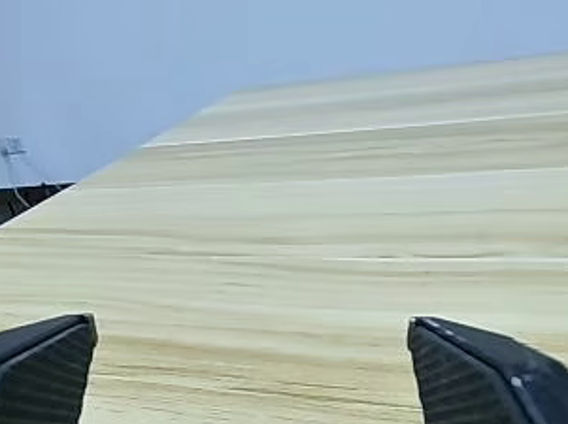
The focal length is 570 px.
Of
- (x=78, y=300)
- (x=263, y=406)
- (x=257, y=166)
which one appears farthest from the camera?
(x=257, y=166)

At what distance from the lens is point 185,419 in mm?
190

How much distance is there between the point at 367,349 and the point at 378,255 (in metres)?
0.080

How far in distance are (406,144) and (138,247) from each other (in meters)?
0.225

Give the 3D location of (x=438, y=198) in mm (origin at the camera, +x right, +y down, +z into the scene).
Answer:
(90, -7, 339)

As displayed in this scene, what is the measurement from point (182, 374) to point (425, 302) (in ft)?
0.344

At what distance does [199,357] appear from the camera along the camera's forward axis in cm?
22.5

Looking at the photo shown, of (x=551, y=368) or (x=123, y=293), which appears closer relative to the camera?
(x=551, y=368)

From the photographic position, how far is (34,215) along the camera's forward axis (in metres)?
0.444

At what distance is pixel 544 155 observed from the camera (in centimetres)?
38.0

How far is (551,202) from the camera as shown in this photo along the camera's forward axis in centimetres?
31.1

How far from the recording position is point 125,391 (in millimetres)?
211

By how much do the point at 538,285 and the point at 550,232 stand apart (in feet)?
0.170

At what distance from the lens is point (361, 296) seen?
9.83 inches

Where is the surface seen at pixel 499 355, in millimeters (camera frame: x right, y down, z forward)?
(27, 18, 71)

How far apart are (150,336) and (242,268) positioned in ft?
0.223

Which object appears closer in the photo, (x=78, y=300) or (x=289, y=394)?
(x=289, y=394)

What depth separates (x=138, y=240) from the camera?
358 millimetres

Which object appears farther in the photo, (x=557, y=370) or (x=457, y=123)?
(x=457, y=123)

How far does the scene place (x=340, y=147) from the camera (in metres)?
0.480

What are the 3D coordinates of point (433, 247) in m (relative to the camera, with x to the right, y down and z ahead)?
(0.073, 0.018, 0.282)

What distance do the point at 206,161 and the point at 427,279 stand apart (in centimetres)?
29.7

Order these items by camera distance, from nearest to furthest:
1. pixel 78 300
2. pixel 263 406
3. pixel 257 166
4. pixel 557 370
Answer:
pixel 557 370 < pixel 263 406 < pixel 78 300 < pixel 257 166
